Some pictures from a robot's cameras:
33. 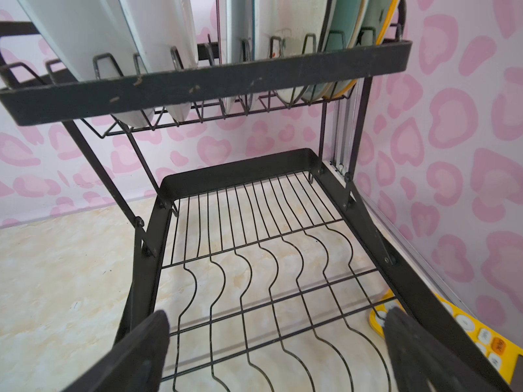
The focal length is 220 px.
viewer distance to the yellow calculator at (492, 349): 19.2 cm
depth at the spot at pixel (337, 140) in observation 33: 50.9 cm
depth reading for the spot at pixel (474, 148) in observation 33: 25.0 cm
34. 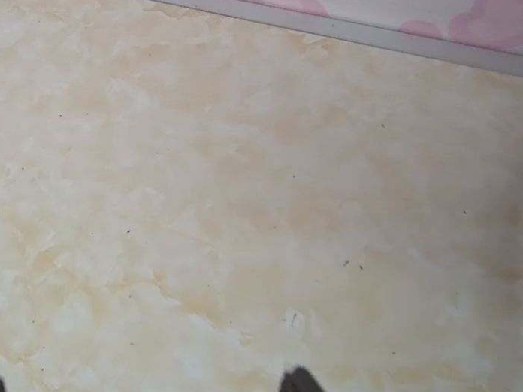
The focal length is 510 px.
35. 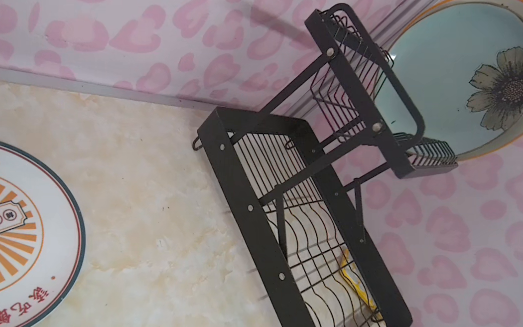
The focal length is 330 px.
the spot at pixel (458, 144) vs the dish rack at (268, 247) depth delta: 10.0 cm
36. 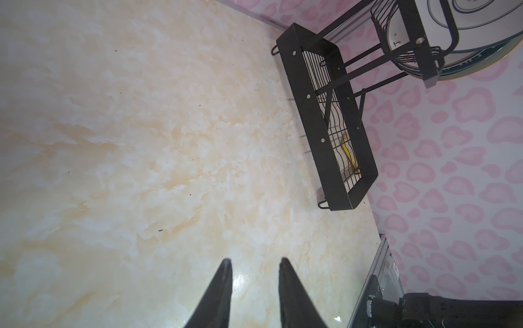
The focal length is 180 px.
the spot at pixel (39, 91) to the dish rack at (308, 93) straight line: 40.1 cm
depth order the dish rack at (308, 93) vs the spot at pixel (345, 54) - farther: The spot at pixel (345, 54)
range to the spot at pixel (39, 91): 17.1 cm
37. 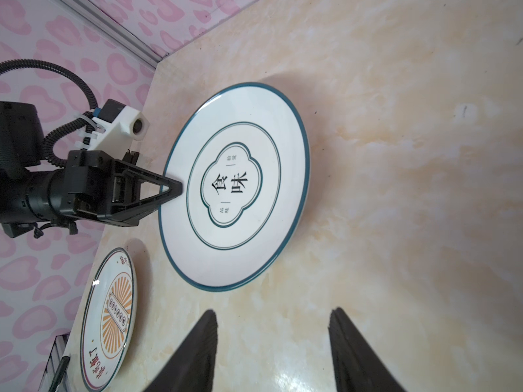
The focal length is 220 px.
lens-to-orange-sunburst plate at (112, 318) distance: 39.1 cm
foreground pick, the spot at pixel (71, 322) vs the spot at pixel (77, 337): The spot at pixel (77, 337)
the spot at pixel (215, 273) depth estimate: 22.4 cm
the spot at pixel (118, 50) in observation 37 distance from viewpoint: 59.8 cm
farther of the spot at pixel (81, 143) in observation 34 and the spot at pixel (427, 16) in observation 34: The spot at pixel (427, 16) in observation 34
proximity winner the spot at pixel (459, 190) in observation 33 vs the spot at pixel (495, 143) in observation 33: The spot at pixel (495, 143) in observation 33
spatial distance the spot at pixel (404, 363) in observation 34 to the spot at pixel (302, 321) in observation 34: 5.7 cm
